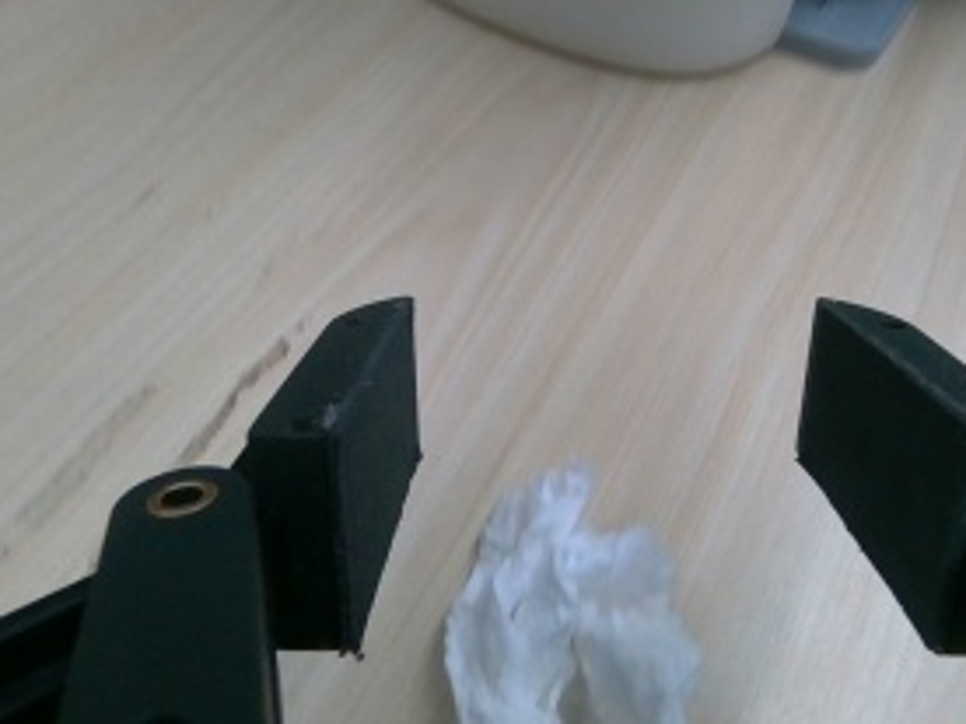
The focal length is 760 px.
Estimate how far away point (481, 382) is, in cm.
20.8
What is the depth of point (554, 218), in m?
0.24
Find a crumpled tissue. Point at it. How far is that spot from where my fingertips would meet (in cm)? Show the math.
Where the fingertips would meet: pixel (615, 347), depth ≈ 11.2 cm
Crumpled tissue: pixel (568, 610), depth ≈ 15.1 cm
Forward = object depth − fingertip depth = 15.1 − 11.2 = 3.9 cm
Right of the fingertips ≈ -0.5 cm
Down from the fingertips ≈ 5.5 cm
Straight-line distance = √(forward² + right² + down²) = √(3.9² + (-0.5)² + 5.5²) = 6.8 cm
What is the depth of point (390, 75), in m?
0.29
